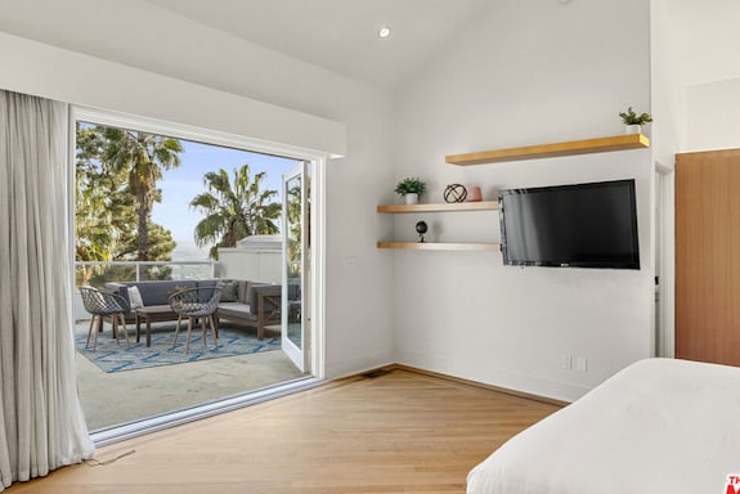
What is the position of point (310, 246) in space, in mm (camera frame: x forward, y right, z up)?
(4472, -519, 6)

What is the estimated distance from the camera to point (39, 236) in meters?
2.67

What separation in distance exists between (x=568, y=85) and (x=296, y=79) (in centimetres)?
211

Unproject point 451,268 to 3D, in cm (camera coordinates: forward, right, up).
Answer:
(459, 73, -19)

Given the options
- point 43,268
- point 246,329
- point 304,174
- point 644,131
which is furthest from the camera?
point 246,329

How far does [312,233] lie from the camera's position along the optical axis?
4.46 meters

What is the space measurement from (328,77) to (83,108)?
206cm

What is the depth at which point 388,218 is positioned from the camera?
4.99 m

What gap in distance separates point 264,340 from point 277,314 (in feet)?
1.18

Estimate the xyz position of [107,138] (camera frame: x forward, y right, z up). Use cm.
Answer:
(763, -392, 163)

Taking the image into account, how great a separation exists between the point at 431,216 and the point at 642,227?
70.4 inches

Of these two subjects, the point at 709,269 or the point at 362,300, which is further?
the point at 362,300

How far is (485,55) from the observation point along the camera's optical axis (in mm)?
4344

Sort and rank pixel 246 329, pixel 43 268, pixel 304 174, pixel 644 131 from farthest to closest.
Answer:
pixel 246 329, pixel 304 174, pixel 644 131, pixel 43 268

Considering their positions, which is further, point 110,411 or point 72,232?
point 110,411

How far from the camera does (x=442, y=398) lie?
3973 millimetres

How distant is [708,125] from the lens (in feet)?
15.7

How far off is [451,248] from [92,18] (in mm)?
2983

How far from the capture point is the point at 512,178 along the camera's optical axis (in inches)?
163

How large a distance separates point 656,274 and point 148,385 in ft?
14.4

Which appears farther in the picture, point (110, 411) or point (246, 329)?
point (246, 329)

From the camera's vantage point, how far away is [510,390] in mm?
4158

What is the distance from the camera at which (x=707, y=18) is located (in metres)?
3.94
